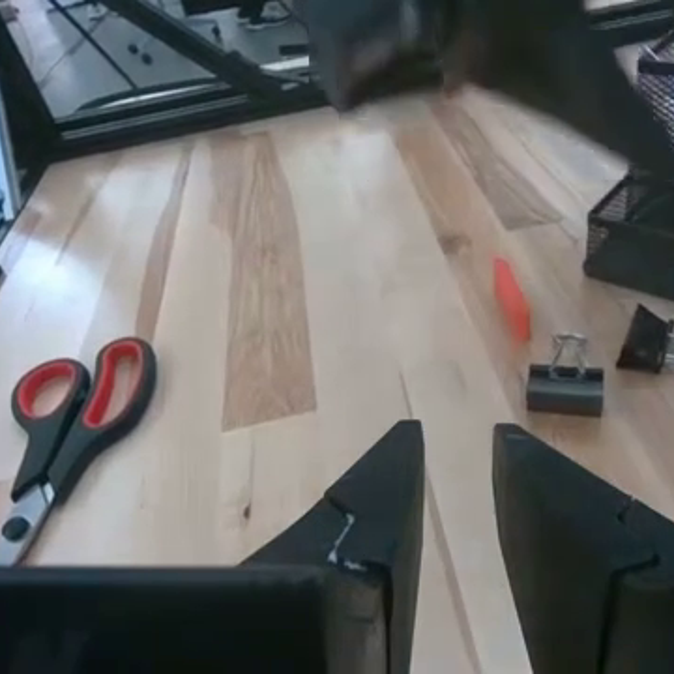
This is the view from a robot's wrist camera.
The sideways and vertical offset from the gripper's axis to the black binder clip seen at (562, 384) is 6 cm to the right and 6 cm down.
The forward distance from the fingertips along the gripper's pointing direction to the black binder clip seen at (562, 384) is 14 cm.
